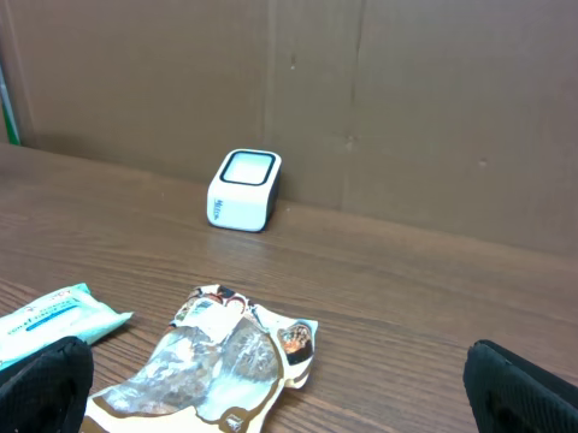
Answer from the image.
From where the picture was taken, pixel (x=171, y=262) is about four hundred eighty millimetres away.
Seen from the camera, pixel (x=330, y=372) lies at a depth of three hundred thirty-five millimetres.
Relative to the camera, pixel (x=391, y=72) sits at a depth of five hundred fifty-one millimetres.
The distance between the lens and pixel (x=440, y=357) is three hundred fifty-nine millimetres.
